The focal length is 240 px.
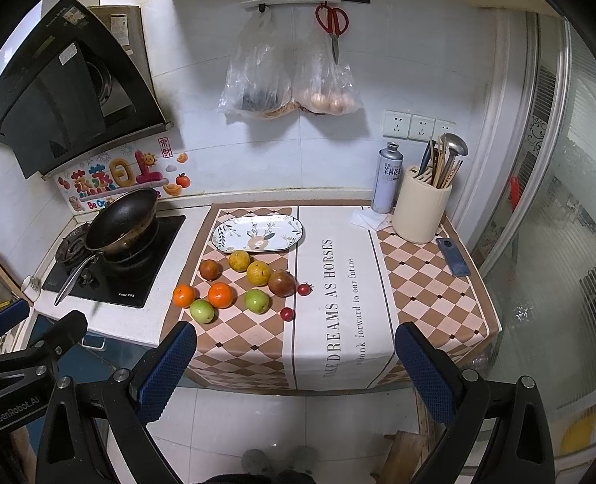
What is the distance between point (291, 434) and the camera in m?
0.898

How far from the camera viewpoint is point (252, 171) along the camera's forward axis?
2.668 feet

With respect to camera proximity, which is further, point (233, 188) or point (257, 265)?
point (233, 188)

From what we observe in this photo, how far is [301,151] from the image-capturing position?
0.759 meters

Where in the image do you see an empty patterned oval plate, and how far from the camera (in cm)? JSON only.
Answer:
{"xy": [257, 233], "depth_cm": 75.1}

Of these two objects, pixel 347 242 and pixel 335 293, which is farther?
pixel 347 242

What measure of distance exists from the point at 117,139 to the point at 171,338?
82.8 cm

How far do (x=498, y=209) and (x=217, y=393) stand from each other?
1535mm

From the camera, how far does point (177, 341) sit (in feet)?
0.295

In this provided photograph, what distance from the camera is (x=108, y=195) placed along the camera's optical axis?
0.845 meters

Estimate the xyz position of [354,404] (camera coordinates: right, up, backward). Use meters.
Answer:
(0.294, -0.822, -0.999)

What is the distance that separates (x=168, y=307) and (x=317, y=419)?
91.7cm

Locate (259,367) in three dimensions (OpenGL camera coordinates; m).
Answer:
(-0.090, -0.297, -0.512)

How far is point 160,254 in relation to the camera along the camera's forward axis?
0.708 meters

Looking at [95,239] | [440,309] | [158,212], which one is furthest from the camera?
[158,212]

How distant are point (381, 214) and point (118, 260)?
898 mm

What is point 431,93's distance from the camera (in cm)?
56.9

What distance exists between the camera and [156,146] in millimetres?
718
